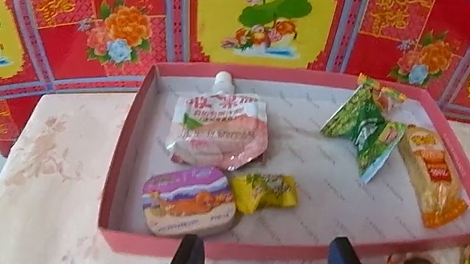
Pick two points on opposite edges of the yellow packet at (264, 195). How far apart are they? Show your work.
Real size ~ 2.2 cm
Edge pixels: (261, 174), (266, 207)
Apparent size = sqrt((266 - 261)**2 + (207 - 174)**2) = 33 px
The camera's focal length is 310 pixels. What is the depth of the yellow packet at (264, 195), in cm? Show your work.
Depth = focal length * real size / apparent size = 310 * 2.2 / 33 = 20.7 cm
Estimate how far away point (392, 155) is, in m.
0.263
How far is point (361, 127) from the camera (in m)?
0.234
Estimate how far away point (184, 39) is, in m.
0.246
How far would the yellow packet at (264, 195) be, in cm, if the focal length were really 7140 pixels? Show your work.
Depth = focal length * real size / apparent size = 7140 * 2.2 / 33 = 476.0 cm
